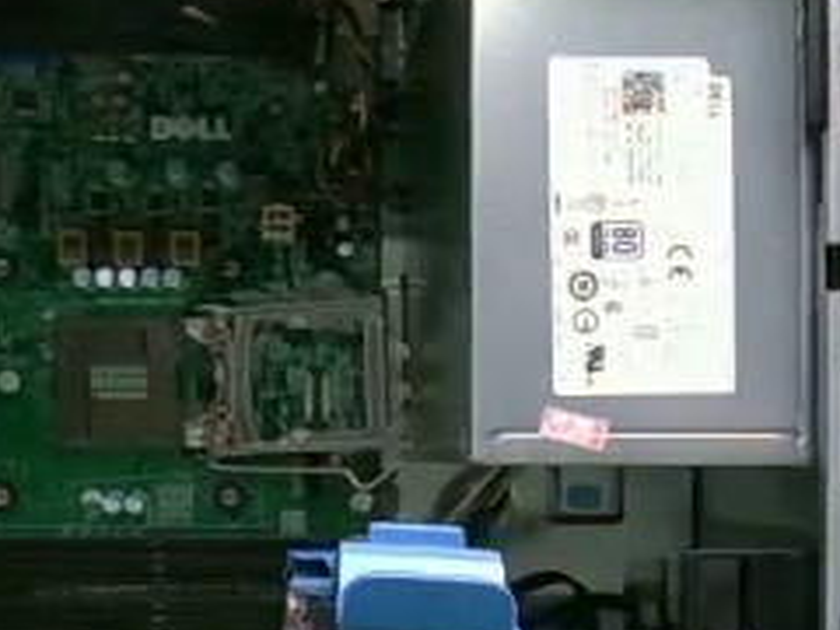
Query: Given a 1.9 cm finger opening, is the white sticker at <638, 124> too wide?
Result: yes
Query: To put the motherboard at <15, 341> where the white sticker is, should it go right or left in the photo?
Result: right
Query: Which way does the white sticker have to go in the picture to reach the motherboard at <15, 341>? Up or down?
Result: down
